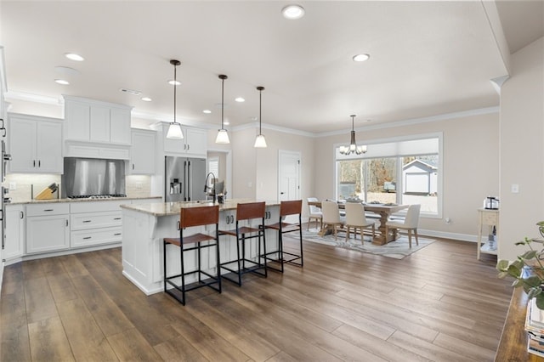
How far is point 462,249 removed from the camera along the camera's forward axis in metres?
5.20

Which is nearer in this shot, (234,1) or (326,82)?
(234,1)

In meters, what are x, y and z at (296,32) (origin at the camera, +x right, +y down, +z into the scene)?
(0.23, -1.43, 2.75)

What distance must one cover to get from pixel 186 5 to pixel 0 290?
355 cm

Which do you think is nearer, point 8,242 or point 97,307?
point 97,307

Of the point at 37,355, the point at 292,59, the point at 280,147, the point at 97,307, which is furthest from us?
the point at 280,147

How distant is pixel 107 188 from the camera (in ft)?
18.3

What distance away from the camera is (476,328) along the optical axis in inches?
95.7

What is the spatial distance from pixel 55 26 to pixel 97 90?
6.52ft

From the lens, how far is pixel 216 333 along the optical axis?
2354 mm

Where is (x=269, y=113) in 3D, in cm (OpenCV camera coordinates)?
(-6, -146, 616)

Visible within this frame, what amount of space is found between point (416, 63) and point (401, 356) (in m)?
3.15

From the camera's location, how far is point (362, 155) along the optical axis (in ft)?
25.4

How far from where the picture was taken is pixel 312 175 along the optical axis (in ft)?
28.8

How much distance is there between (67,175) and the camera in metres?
5.12

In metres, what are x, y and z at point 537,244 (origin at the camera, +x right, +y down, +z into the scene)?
(3.34, 0.80, 3.59)

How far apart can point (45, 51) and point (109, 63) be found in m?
0.63

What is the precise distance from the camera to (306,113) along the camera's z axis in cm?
612

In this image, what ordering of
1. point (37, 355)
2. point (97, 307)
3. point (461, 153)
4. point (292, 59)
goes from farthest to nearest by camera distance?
1. point (461, 153)
2. point (292, 59)
3. point (97, 307)
4. point (37, 355)

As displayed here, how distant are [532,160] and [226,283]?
13.7 ft

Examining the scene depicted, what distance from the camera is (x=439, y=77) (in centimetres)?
398

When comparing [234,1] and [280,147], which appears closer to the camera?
[234,1]

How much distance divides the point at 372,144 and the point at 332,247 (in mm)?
3486
